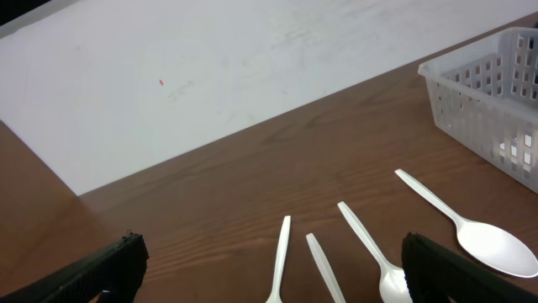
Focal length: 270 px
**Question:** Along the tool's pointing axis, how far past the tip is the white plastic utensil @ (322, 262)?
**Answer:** 13 centimetres.

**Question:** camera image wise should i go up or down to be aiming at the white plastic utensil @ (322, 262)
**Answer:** Down.

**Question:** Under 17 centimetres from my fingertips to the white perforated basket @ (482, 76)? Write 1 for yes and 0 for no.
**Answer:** 0

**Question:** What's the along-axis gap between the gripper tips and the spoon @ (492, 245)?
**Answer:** 9 centimetres.

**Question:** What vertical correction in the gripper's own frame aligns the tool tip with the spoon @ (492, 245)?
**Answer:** Down: 9 centimetres.

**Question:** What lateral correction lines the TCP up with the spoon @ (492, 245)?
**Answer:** Right: 18 centimetres.

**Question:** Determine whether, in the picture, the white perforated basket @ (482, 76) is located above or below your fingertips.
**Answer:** Above.

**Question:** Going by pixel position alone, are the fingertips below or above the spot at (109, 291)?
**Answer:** Above.

